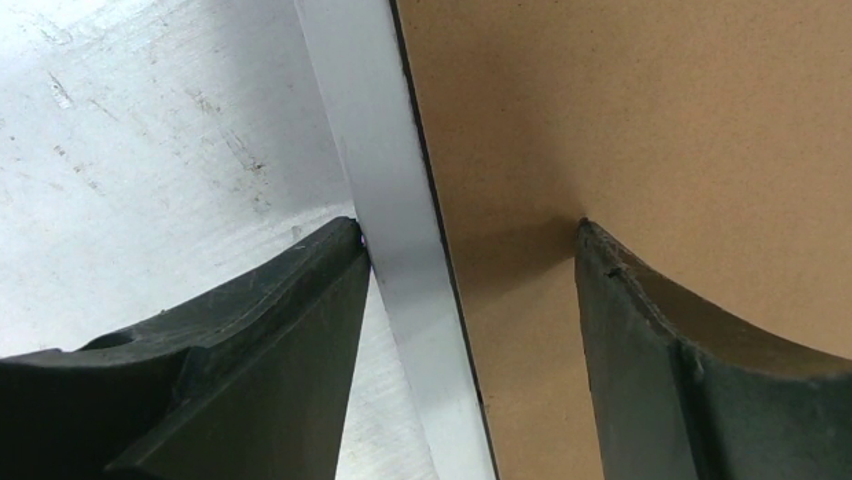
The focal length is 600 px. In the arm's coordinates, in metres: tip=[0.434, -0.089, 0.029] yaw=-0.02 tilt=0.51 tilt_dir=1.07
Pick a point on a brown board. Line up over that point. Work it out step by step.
Brown board: pixel (740, 18)
Going straight down, the gripper lands at: (466, 231)
Offset right in the image ≈ 0.068 m
Offset up in the image ≈ 0.050 m
Image right, in the arm's axes = (cos(yaw), sin(yaw)) = (cos(-0.02), sin(-0.02)) = (1.000, -0.020)
Image up, in the arm's axes = (-sin(yaw), cos(yaw)) = (0.020, 1.000)
Move = offset right × image right + offset up × image up = 0.068 × (1.000, -0.020) + 0.050 × (0.020, 1.000) = (0.069, 0.049) m
Goal = tip + move = (0.434, -0.089) + (0.069, 0.049) = (0.503, -0.040) m
Distance to move = √(0.069² + 0.049²) = 0.085 m
Lined up before moving (within 0.02 m)? 0.085 ≥ 0.02, so no
